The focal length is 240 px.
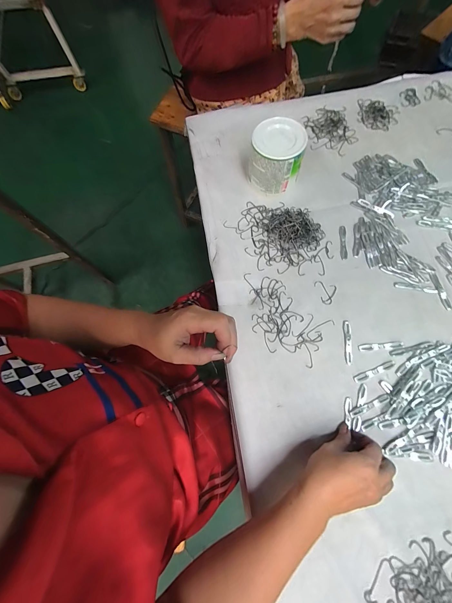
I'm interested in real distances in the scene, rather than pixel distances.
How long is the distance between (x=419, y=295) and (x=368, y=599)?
422 mm

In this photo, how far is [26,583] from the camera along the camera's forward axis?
0.12 meters

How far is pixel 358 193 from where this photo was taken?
476 millimetres

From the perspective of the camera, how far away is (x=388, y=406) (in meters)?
0.36

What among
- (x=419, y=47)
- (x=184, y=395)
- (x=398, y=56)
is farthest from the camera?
(x=398, y=56)

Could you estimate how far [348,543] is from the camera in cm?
31.6

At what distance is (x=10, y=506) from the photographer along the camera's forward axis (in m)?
0.16

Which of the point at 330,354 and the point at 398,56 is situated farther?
the point at 398,56

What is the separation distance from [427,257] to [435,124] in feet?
1.08

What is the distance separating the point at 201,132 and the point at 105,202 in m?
1.06

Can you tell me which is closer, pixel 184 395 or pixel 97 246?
pixel 184 395

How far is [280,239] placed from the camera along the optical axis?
443 mm

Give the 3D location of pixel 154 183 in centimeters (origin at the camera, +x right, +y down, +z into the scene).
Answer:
(-40.6, -67.5, 138.6)

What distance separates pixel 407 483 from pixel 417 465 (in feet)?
0.09

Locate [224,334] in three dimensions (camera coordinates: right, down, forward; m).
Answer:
(-0.002, 0.036, 0.264)

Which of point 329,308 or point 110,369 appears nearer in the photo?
point 110,369

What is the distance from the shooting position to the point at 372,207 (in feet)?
1.52

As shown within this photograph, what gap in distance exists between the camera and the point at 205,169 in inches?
19.95

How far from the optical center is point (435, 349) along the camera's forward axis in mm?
381

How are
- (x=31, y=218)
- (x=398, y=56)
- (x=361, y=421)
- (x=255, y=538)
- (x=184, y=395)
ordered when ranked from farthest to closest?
(x=398, y=56)
(x=31, y=218)
(x=184, y=395)
(x=361, y=421)
(x=255, y=538)

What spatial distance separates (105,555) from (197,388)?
1.082ft

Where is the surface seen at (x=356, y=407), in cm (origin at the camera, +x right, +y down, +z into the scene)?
(19.4, 15.8, 36.1)

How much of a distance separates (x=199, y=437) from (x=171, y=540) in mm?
132
